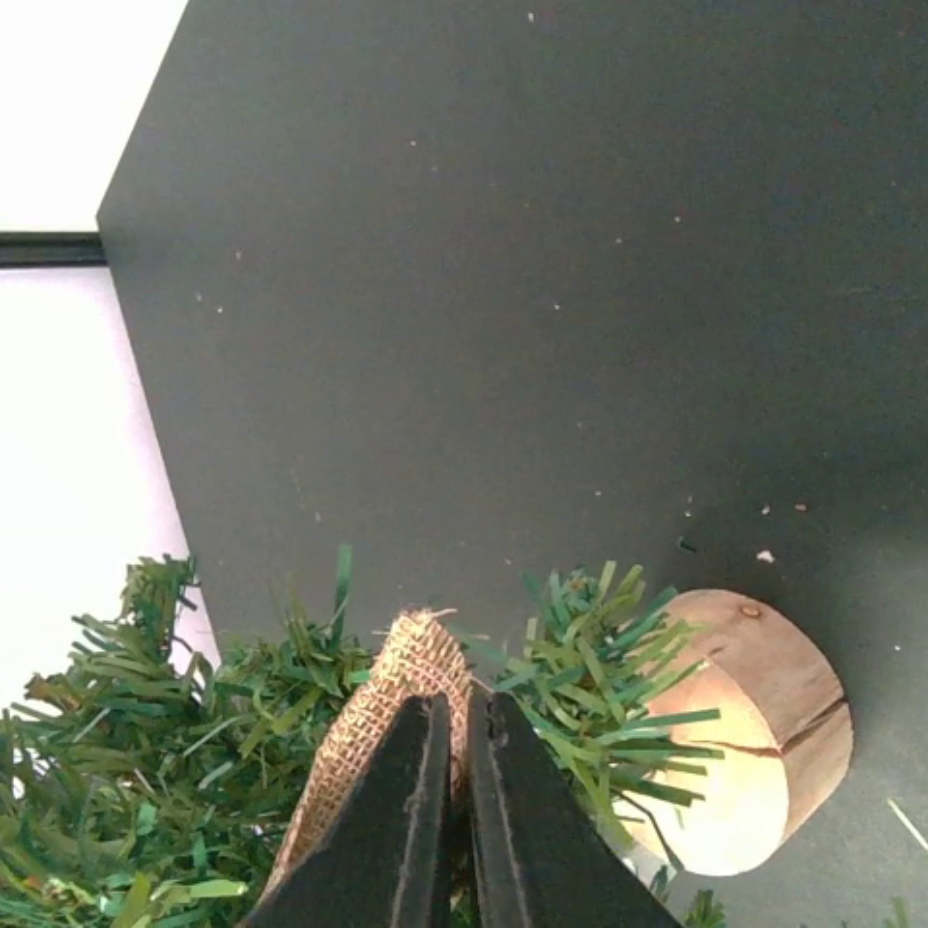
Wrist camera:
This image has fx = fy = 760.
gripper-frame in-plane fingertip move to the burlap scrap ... left 0.01 m and up 0.01 m
